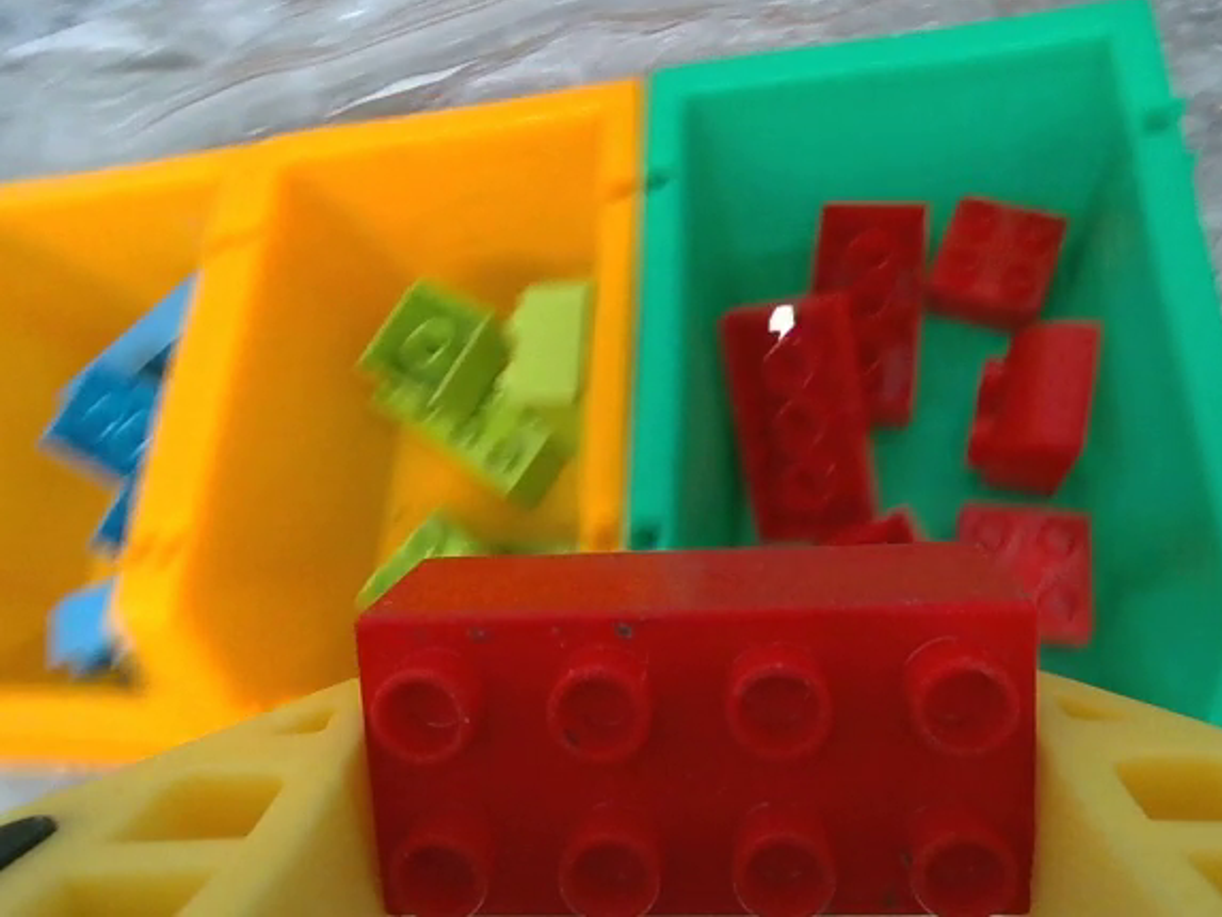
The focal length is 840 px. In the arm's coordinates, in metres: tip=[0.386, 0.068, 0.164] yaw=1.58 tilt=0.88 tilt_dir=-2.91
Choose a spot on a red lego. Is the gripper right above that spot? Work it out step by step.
Red lego: at (770, 730)
Spot straight below the gripper: (694, 721)
Offset right in the image ≈ 0.014 m
Offset up in the image ≈ -0.002 m
Image right, in the arm's axes = (cos(yaw), sin(yaw)) = (cos(1.58), sin(1.58)) = (-0.009, 1.000)
Image up, in the arm's axes = (-sin(yaw), cos(yaw)) = (-1.000, -0.009)
Move = offset right × image right + offset up × image up = 0.014 × (-0.009, 1.000) + (-0.002) × (-1.000, -0.009) = (0.002, 0.014) m
New position = tip + move = (0.386, 0.068) + (0.002, 0.014) = (0.388, 0.082) m
Length of the move = √(0.002² + 0.014²) = 0.014 m
Lined up (within 0.02 m)? 0.014 < 0.02, so yes
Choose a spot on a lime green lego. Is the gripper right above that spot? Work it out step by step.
Lime green lego: at (438, 352)
Spot straight below the gripper: (694, 721)
Offset right in the image ≈ -0.102 m
Offset up in the image ≈ 0.109 m
Image right, in the arm's axes = (cos(yaw), sin(yaw)) = (cos(1.58), sin(1.58)) = (-0.009, 1.000)
Image up, in the arm's axes = (-sin(yaw), cos(yaw)) = (-1.000, -0.009)
Move = offset right × image right + offset up × image up = -0.102 × (-0.009, 1.000) + 0.109 × (-1.000, -0.009) = (-0.108, -0.103) m
New position = tip + move = (0.386, 0.068) + (-0.108, -0.103) = (0.278, -0.035) m
Length of the move = √((-0.108)² + (-0.103)²) = 0.149 m
Lined up (within 0.02 m)? 0.149 ≥ 0.02, so no
